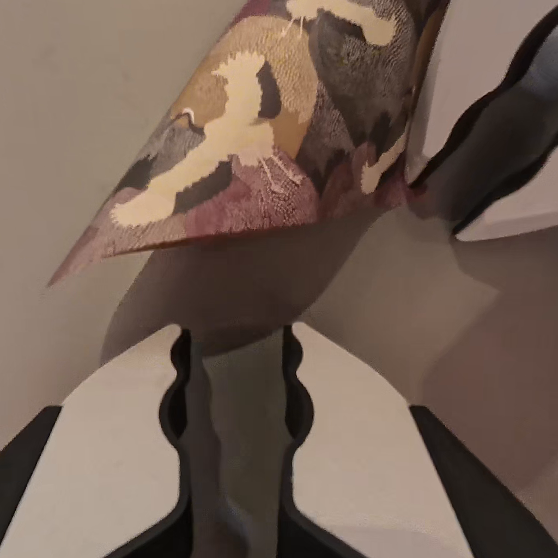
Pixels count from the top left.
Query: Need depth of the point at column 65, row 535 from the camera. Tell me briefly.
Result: About 6 cm from the camera.
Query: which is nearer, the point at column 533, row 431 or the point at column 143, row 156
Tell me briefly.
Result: Closer: the point at column 143, row 156
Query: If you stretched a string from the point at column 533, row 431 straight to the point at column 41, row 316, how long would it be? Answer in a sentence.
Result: They're about 18 cm apart.
